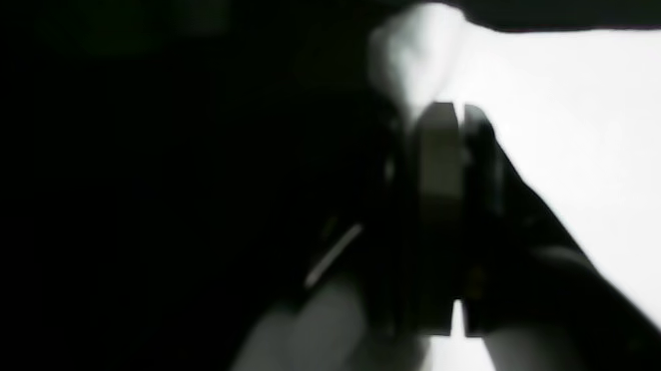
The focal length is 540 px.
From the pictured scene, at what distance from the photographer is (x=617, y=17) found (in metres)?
0.171

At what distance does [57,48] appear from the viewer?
0.134 metres

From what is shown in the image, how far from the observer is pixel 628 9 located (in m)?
0.172

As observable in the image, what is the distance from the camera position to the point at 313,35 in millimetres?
148

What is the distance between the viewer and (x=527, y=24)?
0.162 m

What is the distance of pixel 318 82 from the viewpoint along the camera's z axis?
14.9 cm

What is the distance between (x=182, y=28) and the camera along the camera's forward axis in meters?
0.140

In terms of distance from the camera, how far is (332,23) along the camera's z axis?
14.9cm

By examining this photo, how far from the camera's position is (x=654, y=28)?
0.573 feet
